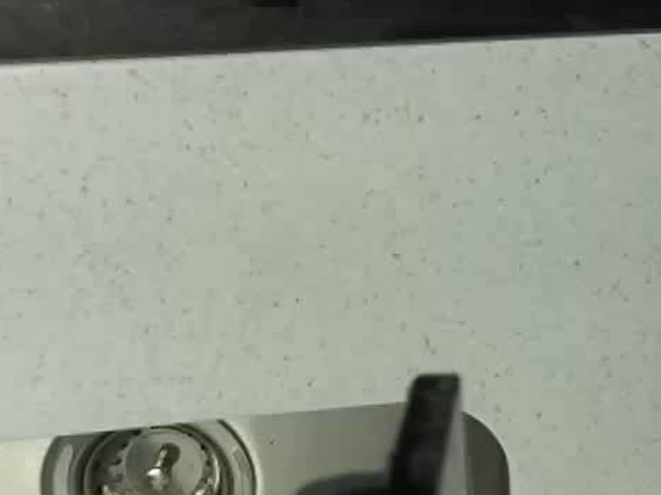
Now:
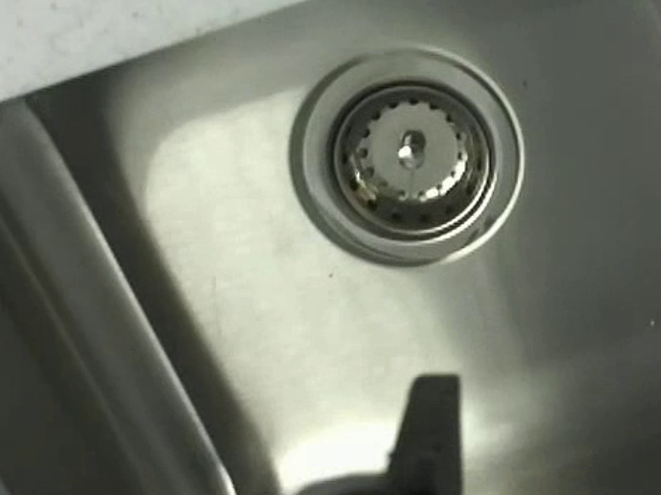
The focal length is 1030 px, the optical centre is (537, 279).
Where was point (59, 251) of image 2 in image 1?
out of view
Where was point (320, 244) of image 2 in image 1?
out of view
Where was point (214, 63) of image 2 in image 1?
out of view
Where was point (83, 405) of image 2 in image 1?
out of view
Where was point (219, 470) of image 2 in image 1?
out of view
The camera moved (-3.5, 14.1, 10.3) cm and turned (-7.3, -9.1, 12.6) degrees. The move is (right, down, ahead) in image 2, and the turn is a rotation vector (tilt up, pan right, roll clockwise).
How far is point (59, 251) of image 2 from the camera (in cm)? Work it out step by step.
In image 1: out of view, so can't triangulate
Depth ≈ 51.5 cm
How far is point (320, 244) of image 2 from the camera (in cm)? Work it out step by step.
In image 1: out of view, so can't triangulate
Depth ≈ 55.8 cm
